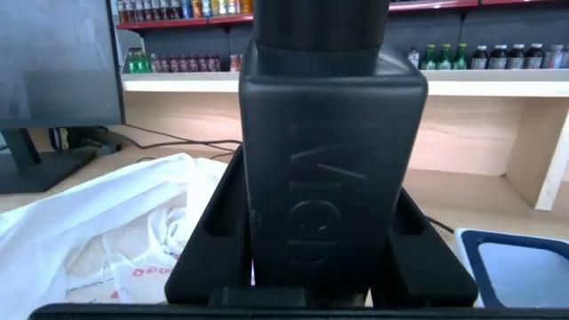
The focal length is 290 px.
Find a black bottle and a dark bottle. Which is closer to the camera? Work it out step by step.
Black bottle: at (332, 88), depth ≈ 5.4 cm
Dark bottle: at (516, 53), depth ≈ 150.3 cm
Compare the depths: 5.4 < 150.3
Closer to the camera: black bottle
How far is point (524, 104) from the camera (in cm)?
45.0
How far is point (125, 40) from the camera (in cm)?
211.5
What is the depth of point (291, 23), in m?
0.058
